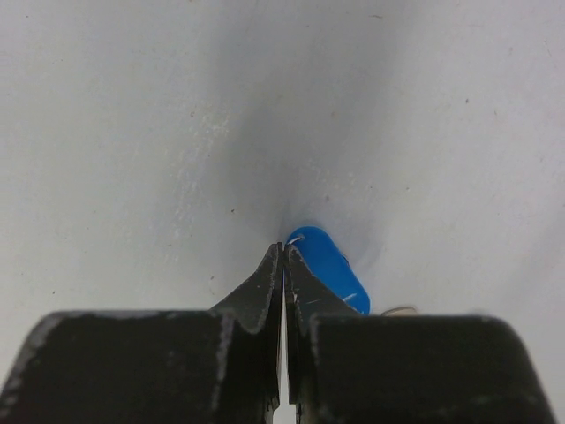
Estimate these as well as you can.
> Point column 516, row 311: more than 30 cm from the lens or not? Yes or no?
No
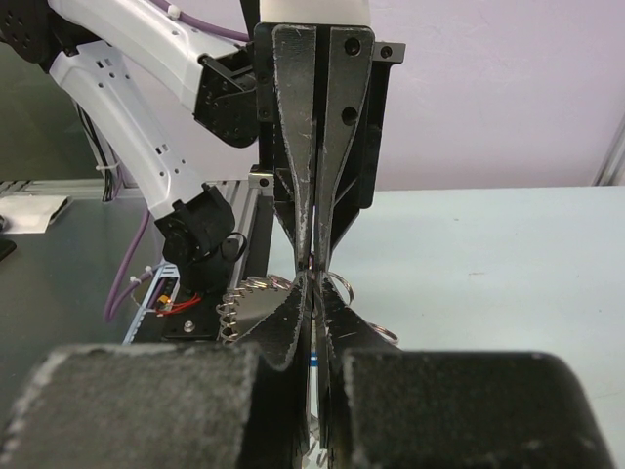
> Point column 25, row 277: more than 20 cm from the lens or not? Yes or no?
Yes
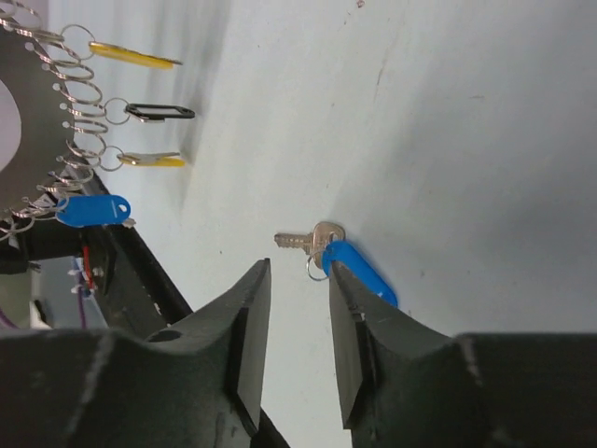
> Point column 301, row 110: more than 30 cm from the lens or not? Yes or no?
No
